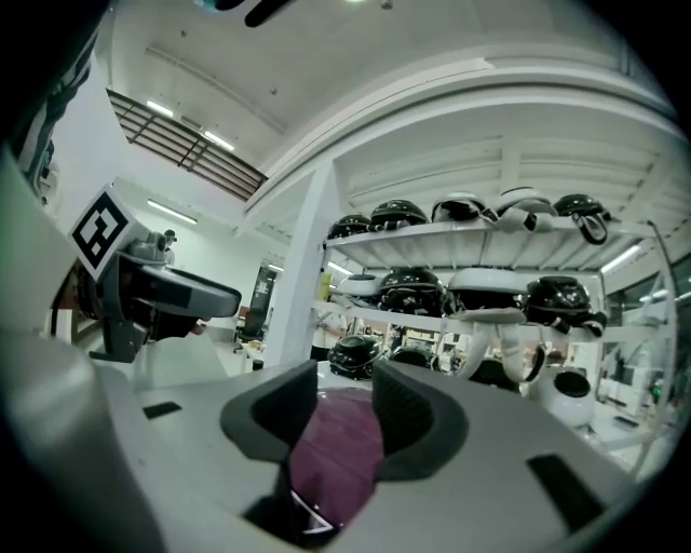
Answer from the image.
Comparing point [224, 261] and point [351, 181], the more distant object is point [224, 261].
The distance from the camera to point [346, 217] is 106 centimeters.
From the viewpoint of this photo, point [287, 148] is 360 centimeters away.
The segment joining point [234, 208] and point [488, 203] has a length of 416 centimeters.
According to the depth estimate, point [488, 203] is 146 centimeters from the camera.
